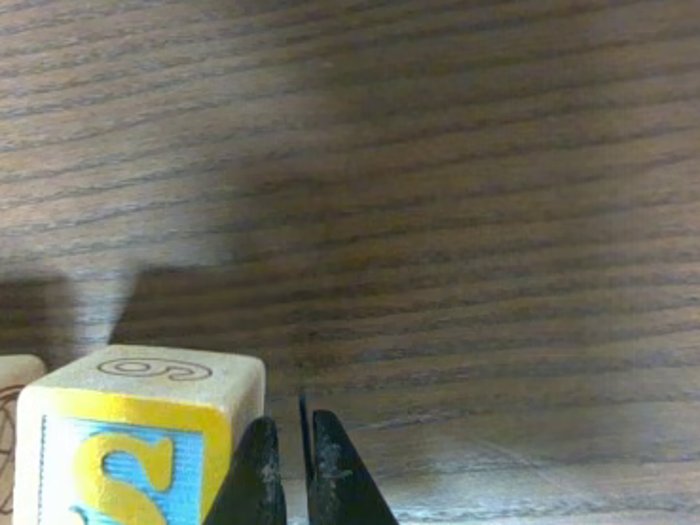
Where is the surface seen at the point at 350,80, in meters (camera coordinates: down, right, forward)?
(-0.031, 0.000, 0.105)

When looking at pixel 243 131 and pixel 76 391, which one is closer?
pixel 76 391

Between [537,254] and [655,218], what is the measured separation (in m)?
0.020

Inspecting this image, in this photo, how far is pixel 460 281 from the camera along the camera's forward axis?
4.21 inches

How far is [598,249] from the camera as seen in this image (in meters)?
0.107

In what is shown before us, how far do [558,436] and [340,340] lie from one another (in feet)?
0.131

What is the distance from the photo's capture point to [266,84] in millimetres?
105

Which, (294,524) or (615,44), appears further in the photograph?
(615,44)

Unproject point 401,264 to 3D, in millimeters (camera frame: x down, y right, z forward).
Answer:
(0, 8, 107)

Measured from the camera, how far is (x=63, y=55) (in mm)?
105

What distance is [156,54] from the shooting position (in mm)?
105

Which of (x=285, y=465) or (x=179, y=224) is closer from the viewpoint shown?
(x=285, y=465)

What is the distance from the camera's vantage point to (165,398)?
0.260ft

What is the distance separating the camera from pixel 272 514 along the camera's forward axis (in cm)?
6.9

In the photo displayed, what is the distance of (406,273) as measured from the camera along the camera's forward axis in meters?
0.107

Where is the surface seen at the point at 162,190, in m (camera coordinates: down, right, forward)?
(-0.013, -0.033, 0.106)

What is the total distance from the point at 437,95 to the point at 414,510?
0.071m

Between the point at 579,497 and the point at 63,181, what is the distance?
105 mm

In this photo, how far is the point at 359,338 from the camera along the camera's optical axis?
108 millimetres

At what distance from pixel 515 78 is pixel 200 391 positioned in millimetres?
71
